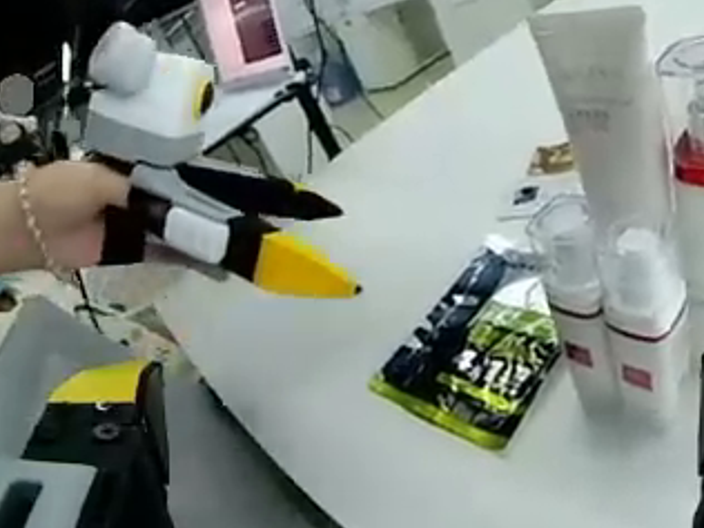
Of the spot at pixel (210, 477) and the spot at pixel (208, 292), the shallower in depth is the spot at pixel (210, 477).
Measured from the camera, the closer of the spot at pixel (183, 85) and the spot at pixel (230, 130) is the spot at pixel (183, 85).
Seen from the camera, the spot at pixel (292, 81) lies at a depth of seventy-three centimetres.
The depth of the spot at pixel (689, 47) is thirteen centimetres.
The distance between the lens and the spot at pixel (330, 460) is twenty-nine centimetres.
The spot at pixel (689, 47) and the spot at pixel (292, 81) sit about sixty-eight centimetres from each other.
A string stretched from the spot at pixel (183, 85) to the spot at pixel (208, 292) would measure thirty-six centimetres.
